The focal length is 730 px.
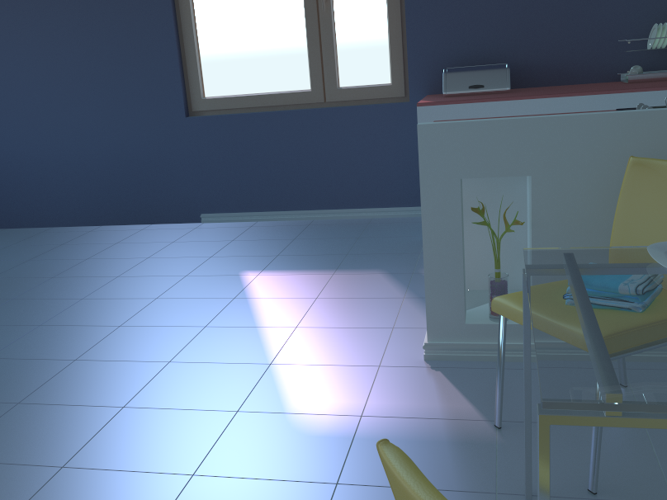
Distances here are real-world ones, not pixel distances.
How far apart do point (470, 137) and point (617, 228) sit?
0.53m

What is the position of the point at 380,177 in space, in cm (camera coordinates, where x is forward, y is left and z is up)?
(463, -30, 46)

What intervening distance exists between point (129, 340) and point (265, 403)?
875 millimetres

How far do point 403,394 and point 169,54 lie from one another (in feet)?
10.6

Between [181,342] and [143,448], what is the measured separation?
0.80 m

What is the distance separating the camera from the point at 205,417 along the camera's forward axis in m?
2.22

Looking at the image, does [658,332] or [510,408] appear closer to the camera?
[658,332]

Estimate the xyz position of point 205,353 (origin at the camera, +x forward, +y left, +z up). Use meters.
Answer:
(2.72, 0.48, -0.39)

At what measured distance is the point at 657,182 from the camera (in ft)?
6.35

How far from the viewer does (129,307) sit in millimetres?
3321

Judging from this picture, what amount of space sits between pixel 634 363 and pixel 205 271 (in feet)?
9.77

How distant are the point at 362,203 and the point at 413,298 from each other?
1.65 metres

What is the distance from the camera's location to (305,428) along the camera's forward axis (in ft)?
6.94

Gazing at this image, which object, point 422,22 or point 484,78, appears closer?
point 484,78

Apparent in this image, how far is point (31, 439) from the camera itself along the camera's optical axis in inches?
85.5

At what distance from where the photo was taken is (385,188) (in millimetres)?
4644

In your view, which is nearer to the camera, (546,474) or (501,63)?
(546,474)

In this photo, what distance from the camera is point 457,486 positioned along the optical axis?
178 cm

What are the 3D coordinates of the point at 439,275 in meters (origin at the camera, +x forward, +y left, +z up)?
(2.44, -0.35, -0.08)

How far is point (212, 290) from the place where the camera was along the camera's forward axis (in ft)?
11.4

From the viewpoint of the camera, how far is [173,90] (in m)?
4.76

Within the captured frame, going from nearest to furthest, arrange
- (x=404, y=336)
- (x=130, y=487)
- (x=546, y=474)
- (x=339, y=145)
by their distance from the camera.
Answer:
1. (x=546, y=474)
2. (x=130, y=487)
3. (x=404, y=336)
4. (x=339, y=145)

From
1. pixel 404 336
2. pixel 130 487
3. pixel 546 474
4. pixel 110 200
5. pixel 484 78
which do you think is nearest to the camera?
pixel 546 474
